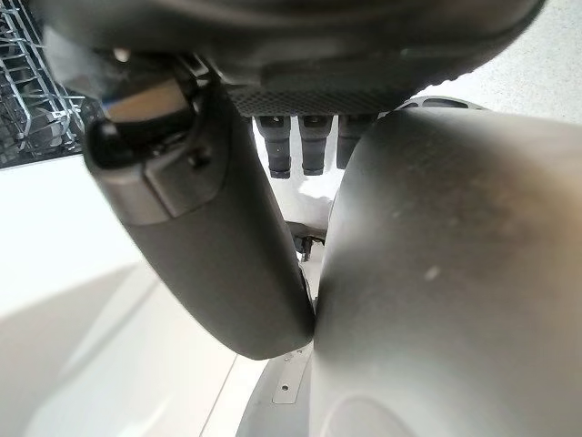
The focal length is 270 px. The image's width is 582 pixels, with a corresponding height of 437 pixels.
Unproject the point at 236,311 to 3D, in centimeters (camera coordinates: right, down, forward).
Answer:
(-1.5, 2.3, 7.5)

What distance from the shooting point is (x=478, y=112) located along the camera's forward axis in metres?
0.079

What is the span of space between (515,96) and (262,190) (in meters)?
0.767

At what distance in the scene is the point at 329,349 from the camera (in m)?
0.078

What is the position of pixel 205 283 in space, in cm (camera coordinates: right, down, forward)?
(-2.0, 1.4, 6.6)

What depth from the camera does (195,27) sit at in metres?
0.041

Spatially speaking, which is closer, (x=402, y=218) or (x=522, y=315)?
(x=522, y=315)

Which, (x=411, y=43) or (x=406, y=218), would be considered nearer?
(x=411, y=43)

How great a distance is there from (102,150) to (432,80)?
0.219ft

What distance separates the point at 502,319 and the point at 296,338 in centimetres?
6.1

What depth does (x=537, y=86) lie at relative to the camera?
0.572m

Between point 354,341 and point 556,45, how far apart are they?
2.699 ft

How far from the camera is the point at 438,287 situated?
5.7 cm

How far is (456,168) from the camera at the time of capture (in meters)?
0.068

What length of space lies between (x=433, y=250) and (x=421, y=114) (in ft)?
0.156

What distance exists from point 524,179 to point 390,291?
3.7 cm

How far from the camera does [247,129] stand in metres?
0.061

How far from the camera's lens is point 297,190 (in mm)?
764

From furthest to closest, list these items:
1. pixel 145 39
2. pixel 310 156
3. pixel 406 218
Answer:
1. pixel 310 156
2. pixel 406 218
3. pixel 145 39

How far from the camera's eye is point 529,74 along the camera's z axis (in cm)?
57.1

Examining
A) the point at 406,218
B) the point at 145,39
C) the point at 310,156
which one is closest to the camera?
the point at 145,39

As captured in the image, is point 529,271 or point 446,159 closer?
point 529,271

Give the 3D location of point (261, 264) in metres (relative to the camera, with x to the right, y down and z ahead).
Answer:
(-0.007, 0.009, 0.069)
